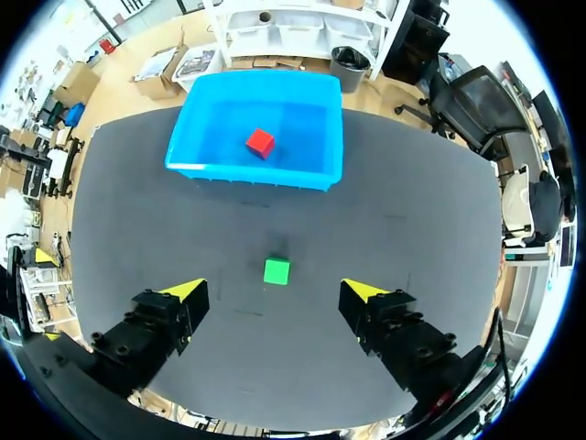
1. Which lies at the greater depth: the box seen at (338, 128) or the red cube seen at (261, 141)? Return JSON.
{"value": "red cube"}
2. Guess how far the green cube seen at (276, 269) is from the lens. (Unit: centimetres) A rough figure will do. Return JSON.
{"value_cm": 24}
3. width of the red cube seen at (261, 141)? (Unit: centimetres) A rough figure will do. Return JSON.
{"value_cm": 4}
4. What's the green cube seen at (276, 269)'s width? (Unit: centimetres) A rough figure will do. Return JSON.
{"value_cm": 3}
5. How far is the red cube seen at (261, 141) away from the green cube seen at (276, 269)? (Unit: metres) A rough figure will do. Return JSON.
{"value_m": 0.17}
